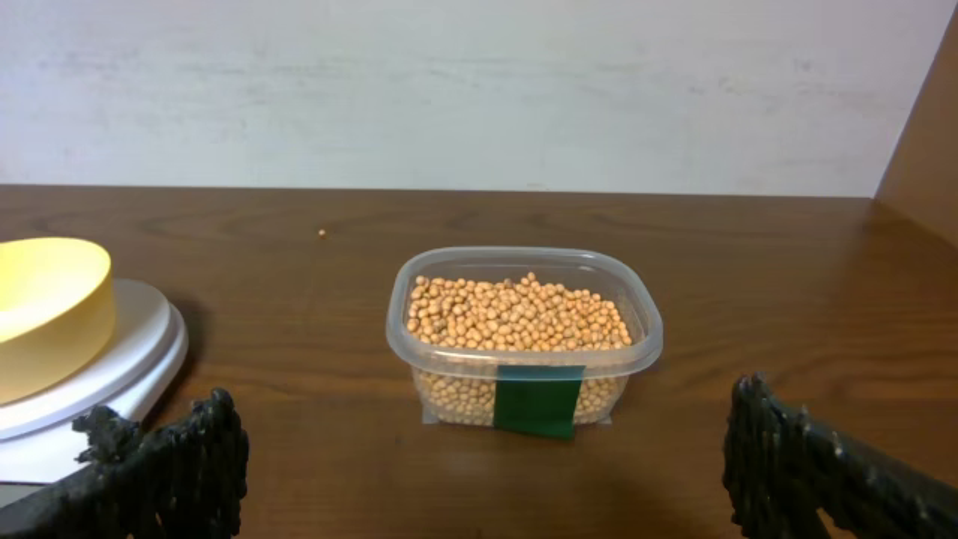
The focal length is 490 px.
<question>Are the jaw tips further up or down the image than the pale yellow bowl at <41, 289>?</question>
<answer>Down.</answer>
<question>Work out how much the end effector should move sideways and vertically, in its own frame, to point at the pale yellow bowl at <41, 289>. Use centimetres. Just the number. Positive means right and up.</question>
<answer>[-28.8, -7.5]</answer>
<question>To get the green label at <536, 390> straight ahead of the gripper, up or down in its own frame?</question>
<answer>down</answer>
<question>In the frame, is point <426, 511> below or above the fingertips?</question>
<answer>Below.</answer>
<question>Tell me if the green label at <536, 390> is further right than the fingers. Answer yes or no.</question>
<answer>Yes.</answer>
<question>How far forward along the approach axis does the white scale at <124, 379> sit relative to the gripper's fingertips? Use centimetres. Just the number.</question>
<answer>15.4</answer>
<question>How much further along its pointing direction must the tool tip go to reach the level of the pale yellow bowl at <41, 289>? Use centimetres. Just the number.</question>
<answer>20.9</answer>
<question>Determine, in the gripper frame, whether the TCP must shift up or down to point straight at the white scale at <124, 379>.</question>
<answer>down</answer>
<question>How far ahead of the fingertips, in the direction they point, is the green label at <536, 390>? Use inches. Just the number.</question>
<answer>5.5</answer>
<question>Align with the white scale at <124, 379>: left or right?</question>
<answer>left</answer>
